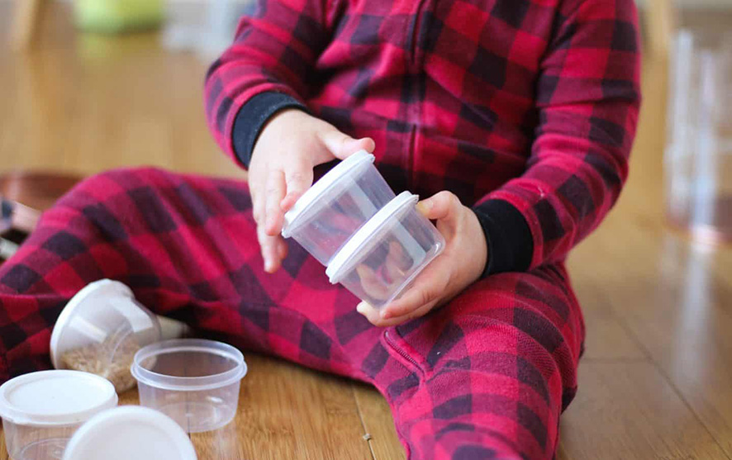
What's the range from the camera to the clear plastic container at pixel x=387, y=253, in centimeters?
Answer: 80.0 centimeters
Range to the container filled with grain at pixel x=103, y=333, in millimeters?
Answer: 901 millimeters
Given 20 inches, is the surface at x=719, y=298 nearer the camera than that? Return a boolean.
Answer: false
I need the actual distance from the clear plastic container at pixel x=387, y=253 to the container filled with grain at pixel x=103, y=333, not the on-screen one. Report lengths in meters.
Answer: 0.214 meters
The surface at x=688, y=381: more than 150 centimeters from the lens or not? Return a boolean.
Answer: false
